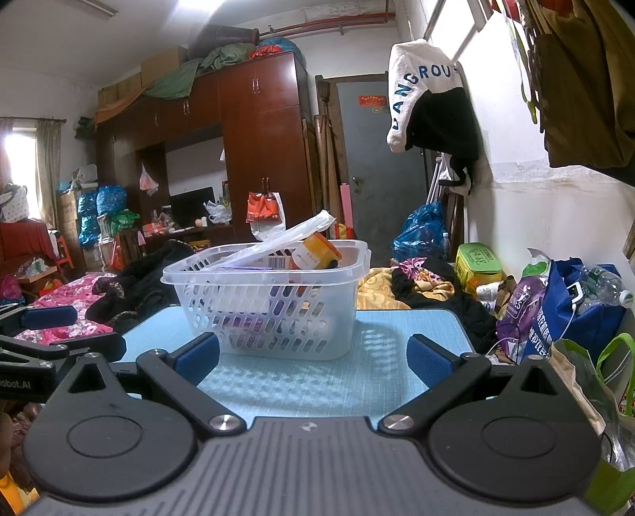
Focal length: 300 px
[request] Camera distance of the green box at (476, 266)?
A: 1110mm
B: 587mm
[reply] A
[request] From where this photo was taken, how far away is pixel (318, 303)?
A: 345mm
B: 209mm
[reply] A
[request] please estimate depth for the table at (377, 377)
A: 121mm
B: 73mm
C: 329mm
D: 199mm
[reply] C
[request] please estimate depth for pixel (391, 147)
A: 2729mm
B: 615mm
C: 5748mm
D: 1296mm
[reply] D
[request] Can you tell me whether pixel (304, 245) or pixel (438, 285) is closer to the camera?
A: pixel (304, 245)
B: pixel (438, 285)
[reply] A
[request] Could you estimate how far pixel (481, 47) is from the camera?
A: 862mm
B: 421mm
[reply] A
